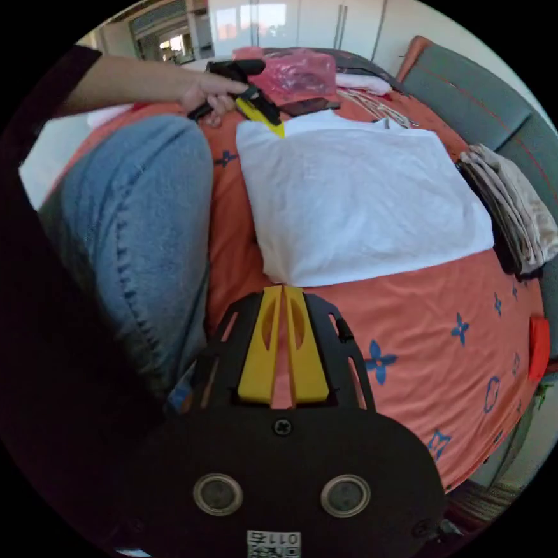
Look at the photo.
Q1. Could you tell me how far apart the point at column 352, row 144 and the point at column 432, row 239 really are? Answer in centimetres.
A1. Somewhere around 24.2 centimetres.

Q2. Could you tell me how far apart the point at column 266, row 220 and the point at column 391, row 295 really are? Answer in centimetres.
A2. Somewhere around 19.0 centimetres.

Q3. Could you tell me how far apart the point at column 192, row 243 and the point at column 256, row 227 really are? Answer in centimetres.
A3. Somewhere around 8.6 centimetres.

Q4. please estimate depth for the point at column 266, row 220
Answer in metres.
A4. It's roughly 0.226 metres from the lens.

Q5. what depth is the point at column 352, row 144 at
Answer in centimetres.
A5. The camera is 29.3 centimetres from the point at column 352, row 144.

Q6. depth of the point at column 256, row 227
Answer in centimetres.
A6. I'd estimate 22.8 centimetres.

